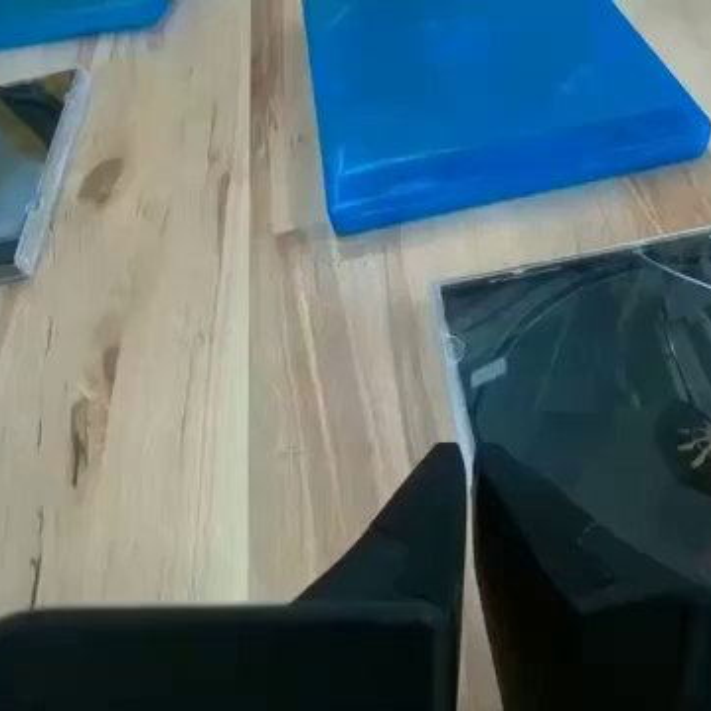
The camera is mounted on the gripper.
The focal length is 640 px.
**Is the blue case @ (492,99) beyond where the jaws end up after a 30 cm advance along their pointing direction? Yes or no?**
No.

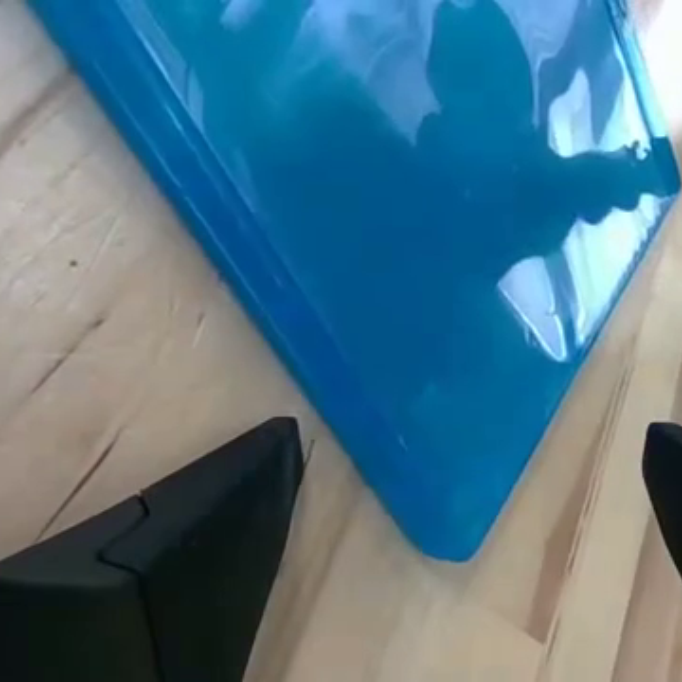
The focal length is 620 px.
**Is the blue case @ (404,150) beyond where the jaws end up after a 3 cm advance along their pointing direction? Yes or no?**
Yes.

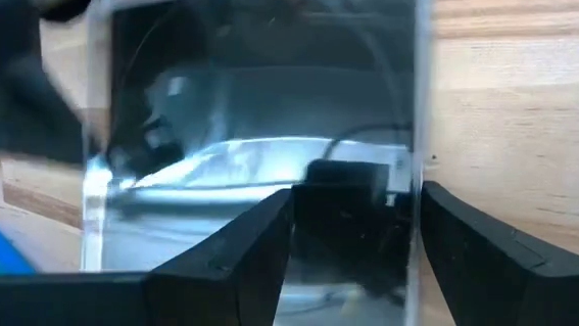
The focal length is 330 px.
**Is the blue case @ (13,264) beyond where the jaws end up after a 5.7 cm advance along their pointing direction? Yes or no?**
Yes.

